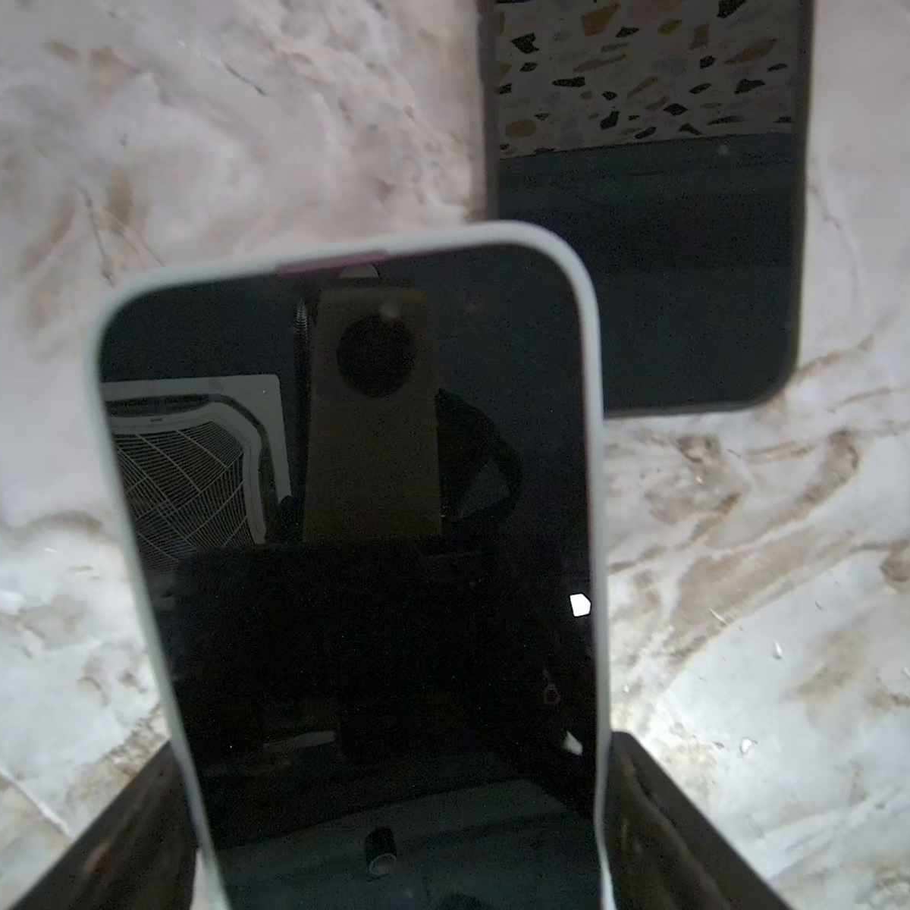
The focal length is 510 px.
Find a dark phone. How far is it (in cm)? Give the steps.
Pixel: (648, 236)
Opposite edges: (486, 208), (805, 208)
Size in the image = 805 − 486 = 319 px
Actual size ≈ 7.5 cm
Depth = focal length × actual size / size in the image = 510 × 7.5 / 319 = 12.0 cm
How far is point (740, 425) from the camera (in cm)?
13.7
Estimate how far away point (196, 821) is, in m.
0.088
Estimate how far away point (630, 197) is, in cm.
12.4
